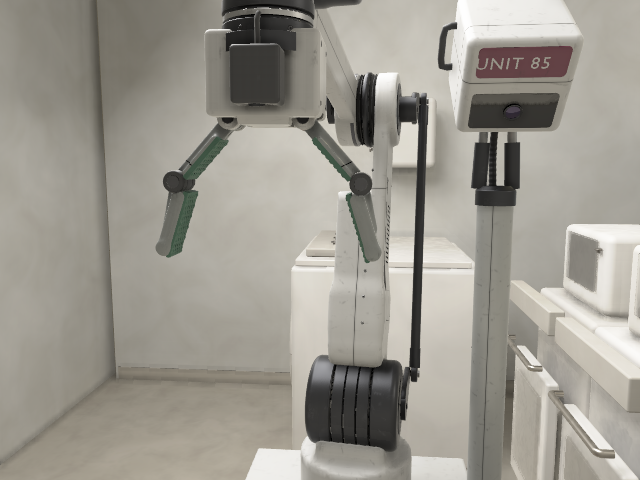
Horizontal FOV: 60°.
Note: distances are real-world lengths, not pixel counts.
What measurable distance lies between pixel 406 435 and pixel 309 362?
1.781ft

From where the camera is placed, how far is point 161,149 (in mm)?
3335

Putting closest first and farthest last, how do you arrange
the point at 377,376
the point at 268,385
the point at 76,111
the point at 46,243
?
1. the point at 377,376
2. the point at 46,243
3. the point at 76,111
4. the point at 268,385

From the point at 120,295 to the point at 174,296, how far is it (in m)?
0.352

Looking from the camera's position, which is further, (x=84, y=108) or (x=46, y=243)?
(x=84, y=108)

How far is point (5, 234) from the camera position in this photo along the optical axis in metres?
2.542

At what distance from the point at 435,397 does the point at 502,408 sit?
1.670 meters

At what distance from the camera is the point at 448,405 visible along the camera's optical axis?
242.4cm

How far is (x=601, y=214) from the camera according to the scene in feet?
10.304

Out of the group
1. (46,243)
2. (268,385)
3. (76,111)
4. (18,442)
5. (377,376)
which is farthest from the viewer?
(268,385)

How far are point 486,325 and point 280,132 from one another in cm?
260.3

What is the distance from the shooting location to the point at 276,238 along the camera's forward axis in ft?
10.954

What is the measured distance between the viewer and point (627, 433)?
142.6cm

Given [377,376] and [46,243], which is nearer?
[377,376]

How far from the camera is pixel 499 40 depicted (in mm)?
651

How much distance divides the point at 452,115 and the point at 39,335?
2.520 m

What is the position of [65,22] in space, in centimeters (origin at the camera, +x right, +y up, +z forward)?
(-139.4, 119.1, 301.5)

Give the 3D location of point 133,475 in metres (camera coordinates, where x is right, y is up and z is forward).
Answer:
(-0.825, -1.042, 2.435)

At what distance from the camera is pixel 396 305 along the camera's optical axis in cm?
238.8

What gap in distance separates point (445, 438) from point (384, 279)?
1896mm

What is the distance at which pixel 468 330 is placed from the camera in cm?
237.2

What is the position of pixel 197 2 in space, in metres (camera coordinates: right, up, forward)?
(-0.712, 1.381, 3.201)

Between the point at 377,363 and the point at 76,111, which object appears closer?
the point at 377,363
